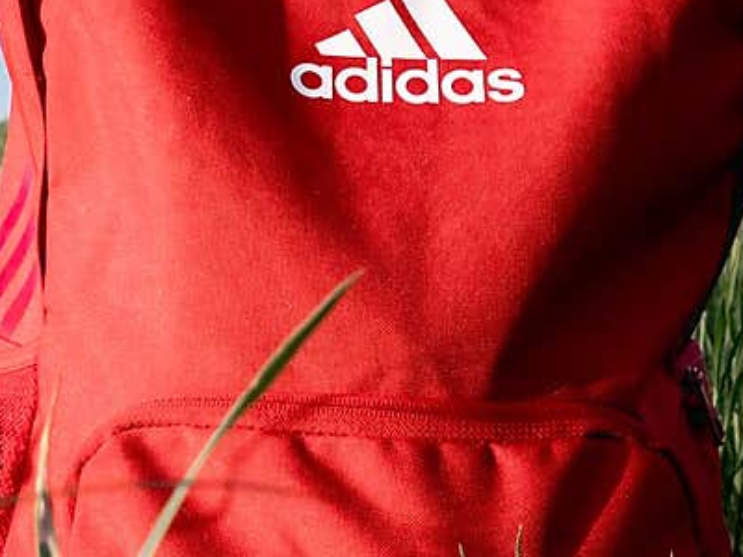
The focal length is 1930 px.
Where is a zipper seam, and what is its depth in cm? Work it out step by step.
Pixel: (381, 413)
Edges: (101, 427), (664, 442)
Span in the image = √((664 − 101)² + (442 − 427)²) = 563 px
Real span ≈ 20.3 cm
Depth = focal length × real span ÷ span in the image = 1930 × 20.3 ÷ 563 = 69.6 cm
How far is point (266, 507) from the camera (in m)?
0.687
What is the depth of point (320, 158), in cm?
71.6
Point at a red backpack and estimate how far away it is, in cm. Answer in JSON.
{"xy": [437, 374], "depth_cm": 70.2}
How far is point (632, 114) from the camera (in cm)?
73.6
